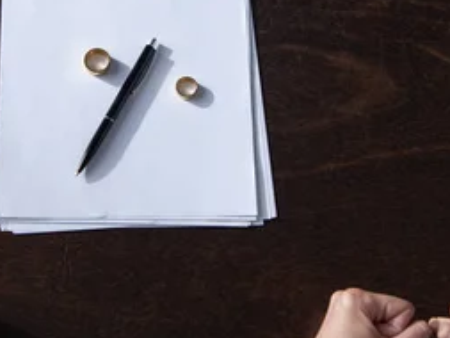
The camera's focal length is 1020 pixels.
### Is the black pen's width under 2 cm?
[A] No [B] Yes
[B] Yes

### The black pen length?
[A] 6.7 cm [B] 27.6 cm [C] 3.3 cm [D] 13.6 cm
[D] 13.6 cm

